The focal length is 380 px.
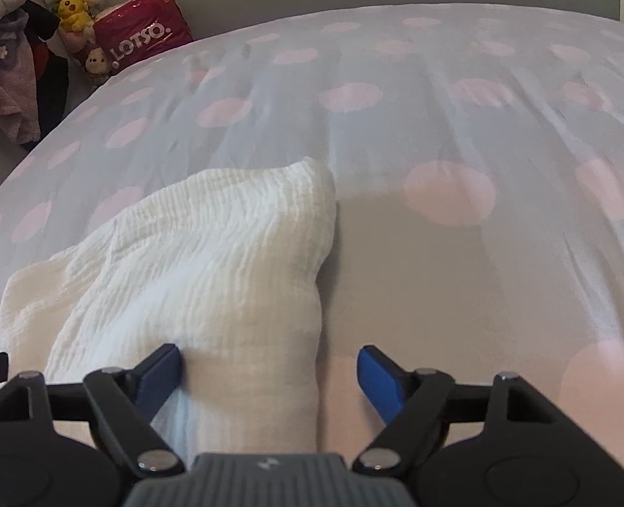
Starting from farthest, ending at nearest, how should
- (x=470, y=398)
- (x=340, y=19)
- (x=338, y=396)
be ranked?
1. (x=340, y=19)
2. (x=338, y=396)
3. (x=470, y=398)

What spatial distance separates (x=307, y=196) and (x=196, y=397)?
0.420 feet

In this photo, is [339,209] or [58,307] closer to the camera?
[58,307]

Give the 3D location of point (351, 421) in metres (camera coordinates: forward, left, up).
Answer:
(0.175, -0.022, -0.084)

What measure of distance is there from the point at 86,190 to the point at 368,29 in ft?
1.760

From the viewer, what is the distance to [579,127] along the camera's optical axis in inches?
11.91

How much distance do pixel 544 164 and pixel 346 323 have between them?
0.741ft

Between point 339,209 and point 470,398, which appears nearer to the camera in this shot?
point 470,398

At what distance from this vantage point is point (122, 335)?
0.486 ft

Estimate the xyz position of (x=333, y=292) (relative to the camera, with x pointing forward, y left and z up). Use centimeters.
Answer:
(23.0, -1.3, -2.4)

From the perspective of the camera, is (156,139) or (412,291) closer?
(412,291)

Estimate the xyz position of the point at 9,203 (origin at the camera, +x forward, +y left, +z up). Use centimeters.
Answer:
(45.3, 47.9, 8.5)

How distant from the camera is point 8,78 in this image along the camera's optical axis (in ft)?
3.066

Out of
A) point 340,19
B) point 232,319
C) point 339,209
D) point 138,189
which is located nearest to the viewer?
point 232,319

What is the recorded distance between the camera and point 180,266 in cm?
19.1

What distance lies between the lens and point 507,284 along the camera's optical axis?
210 millimetres

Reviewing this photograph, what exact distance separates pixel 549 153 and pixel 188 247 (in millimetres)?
310

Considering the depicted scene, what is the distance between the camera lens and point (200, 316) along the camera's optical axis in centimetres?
15.6

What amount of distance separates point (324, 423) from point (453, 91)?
369 mm

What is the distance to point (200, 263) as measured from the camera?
0.597ft

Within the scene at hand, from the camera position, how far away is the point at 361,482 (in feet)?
0.166

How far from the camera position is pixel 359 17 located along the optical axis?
65.8 cm

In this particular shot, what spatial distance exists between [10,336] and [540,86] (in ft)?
1.919
